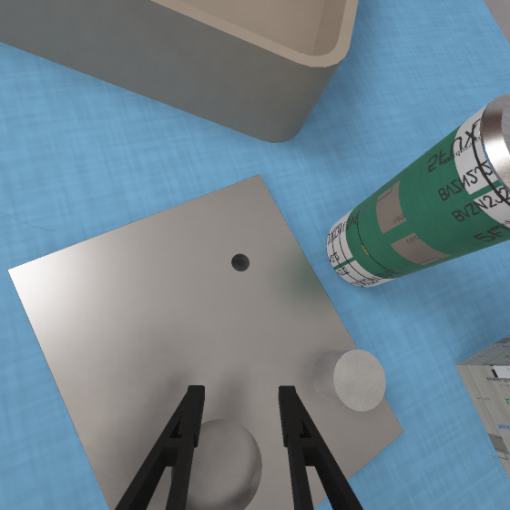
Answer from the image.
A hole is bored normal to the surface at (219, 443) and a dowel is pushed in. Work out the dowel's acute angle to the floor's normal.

About 0°.

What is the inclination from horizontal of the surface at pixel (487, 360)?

About 90°.

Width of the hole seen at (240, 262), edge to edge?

About 0.4 inches.

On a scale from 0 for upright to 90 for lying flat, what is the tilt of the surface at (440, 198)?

About 0°.

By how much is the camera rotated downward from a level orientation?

About 68°.

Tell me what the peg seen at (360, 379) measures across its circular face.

About 1.2 inches.

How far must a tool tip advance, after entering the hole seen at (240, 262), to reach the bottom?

About 0.6 inches.

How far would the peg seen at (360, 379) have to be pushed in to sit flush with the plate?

About 1.0 inches.

